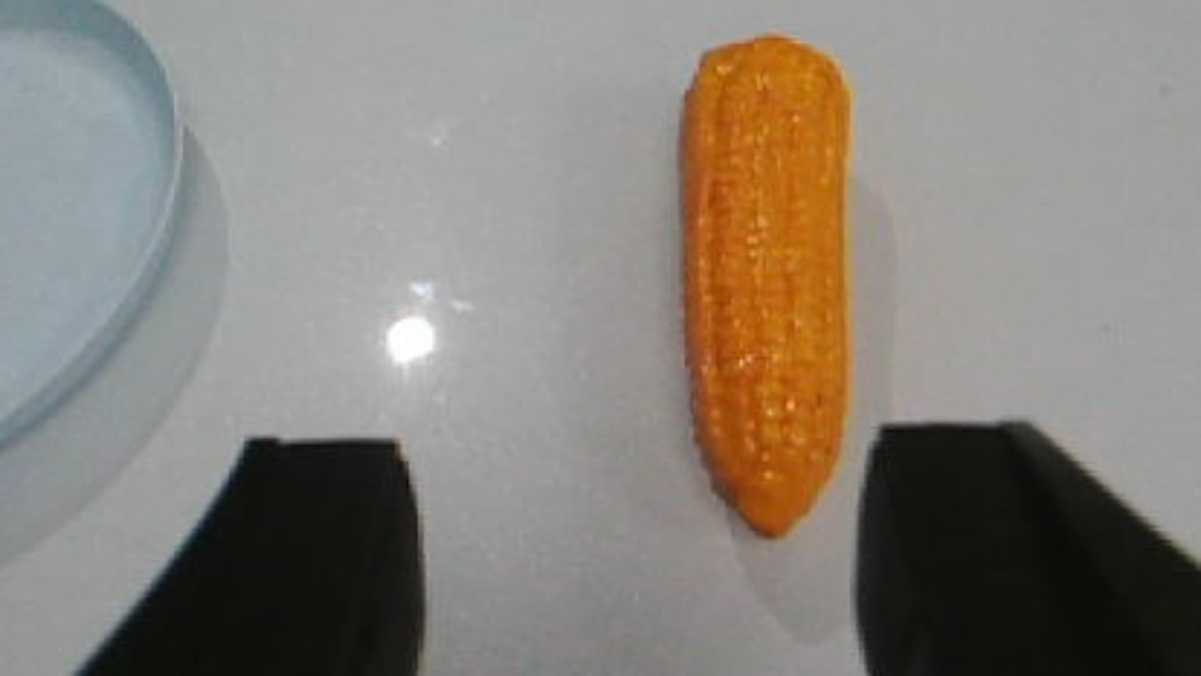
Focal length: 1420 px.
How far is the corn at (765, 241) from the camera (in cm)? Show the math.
Real size: about 13.1 cm
Endpoints: (765, 39), (765, 535)
Size in pixels = 535 - 39 = 496 px
Depth = focal length * real size / size in pixels = 1420 * 13.1 / 496 = 37.5 cm
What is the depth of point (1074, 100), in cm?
41.9
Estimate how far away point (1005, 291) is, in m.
0.383
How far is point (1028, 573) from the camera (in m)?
0.097
